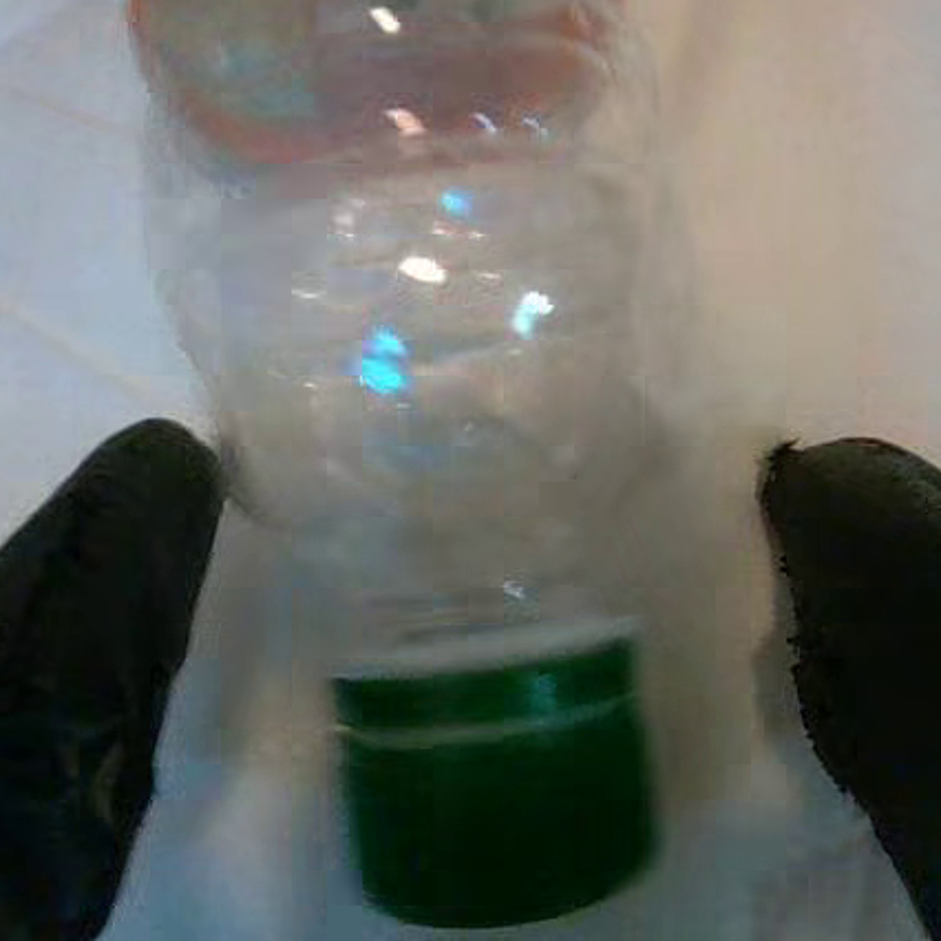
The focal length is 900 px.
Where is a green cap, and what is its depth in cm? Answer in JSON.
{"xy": [491, 789], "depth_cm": 8.0}
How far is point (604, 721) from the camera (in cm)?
8.4
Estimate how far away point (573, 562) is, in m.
0.097
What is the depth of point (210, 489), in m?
0.097
